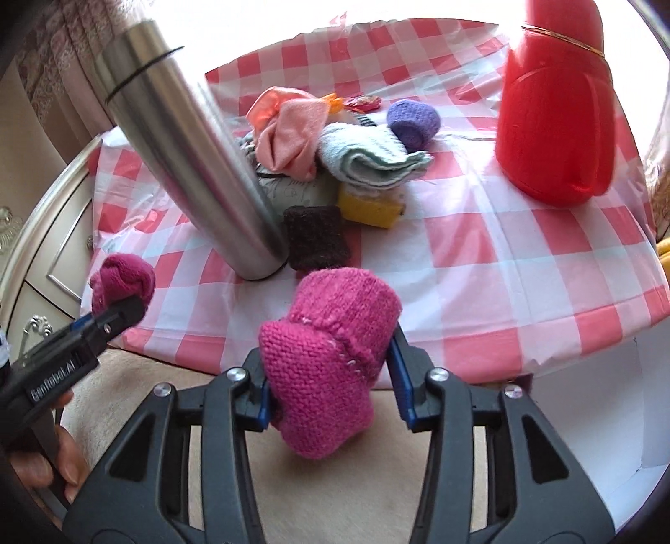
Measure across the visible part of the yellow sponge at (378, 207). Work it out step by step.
Real size ≈ 5.4 cm
Opposite edges: (338, 202), (403, 211)
Size in pixels = √((403 - 338)² + (211 - 202)²) = 66 px
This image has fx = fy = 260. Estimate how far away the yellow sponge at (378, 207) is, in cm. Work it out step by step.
Distance = focal length × real size / size in pixels = 260 × 5.4 / 66 = 21.3 cm
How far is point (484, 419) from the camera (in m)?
0.061
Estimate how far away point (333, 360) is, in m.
0.084
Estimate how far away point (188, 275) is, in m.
0.253
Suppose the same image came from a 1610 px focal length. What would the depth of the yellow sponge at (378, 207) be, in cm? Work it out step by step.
Distance = focal length × real size / size in pixels = 1610 × 5.4 / 66 = 131.7 cm
